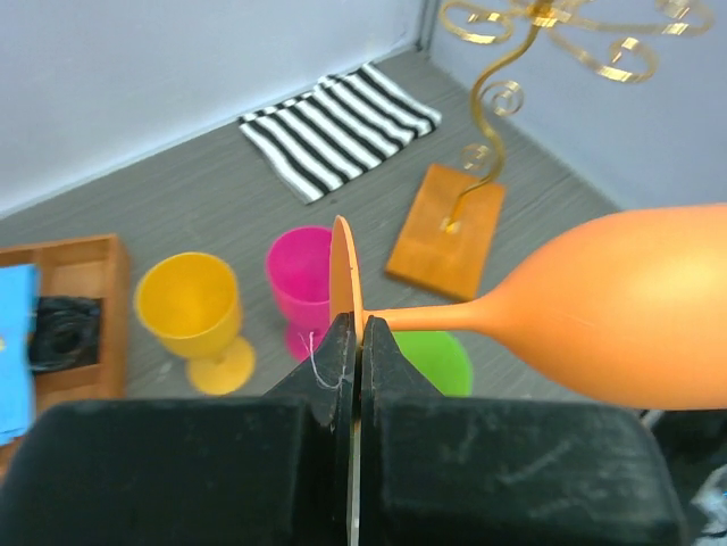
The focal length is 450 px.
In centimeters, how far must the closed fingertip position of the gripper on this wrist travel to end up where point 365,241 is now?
47.6

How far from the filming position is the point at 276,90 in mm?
768

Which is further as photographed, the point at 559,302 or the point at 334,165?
the point at 334,165

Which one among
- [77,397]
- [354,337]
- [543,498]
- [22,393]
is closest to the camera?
[543,498]

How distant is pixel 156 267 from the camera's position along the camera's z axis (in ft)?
1.26

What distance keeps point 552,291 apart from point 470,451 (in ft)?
0.43

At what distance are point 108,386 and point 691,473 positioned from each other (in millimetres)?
625

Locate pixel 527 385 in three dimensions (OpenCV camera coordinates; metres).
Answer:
(0.195, 0.131, 0.529)

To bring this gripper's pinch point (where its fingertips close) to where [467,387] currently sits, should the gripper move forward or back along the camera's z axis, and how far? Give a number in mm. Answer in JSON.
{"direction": "forward", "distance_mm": 205}

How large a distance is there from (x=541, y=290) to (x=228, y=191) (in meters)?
0.57

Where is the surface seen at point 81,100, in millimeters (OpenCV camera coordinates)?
(-374, -231, 582)

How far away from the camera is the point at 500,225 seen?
65.4cm

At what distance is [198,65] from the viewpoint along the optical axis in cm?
65.2

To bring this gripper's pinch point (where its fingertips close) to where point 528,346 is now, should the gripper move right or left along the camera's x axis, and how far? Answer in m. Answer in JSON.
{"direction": "right", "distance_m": 0.061}

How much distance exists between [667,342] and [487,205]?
53.6 centimetres

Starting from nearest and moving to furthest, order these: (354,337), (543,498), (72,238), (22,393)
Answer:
(543,498) → (354,337) → (22,393) → (72,238)

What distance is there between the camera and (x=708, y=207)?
0.15 metres

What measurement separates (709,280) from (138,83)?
2.278 feet

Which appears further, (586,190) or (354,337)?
(586,190)

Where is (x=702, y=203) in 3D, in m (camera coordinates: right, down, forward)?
(0.507, -0.108, 0.657)

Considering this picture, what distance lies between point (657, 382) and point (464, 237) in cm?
48.4

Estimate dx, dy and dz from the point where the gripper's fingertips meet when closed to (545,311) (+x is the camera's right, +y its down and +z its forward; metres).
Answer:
(0.064, -0.005, 0.000)

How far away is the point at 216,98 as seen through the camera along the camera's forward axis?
71.0 centimetres

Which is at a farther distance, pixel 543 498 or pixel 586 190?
pixel 586 190

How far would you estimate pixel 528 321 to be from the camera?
6.06 inches

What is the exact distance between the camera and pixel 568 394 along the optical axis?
52.6cm

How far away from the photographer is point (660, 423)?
50.3cm
